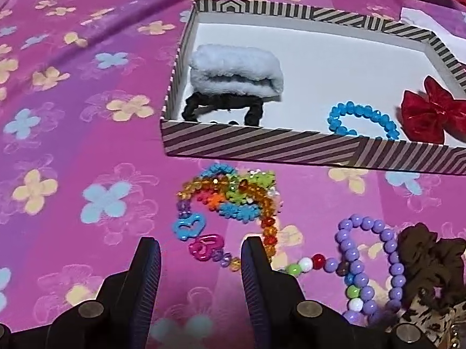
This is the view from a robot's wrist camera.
Question: How much is the distance from the red bow at column 440, row 118 to the black scrunchie at column 221, row 113?
Answer: about 218 millimetres

Question: How far is the striped tray at column 326, row 153 located from the white scrunchie at column 237, row 72?
Answer: about 100 millimetres

Question: distance camera the red bow at column 440, row 118
Answer: about 263 millimetres

Question: Before I go further, how long is the white scrunchie at column 237, row 72?
Answer: about 81 millimetres

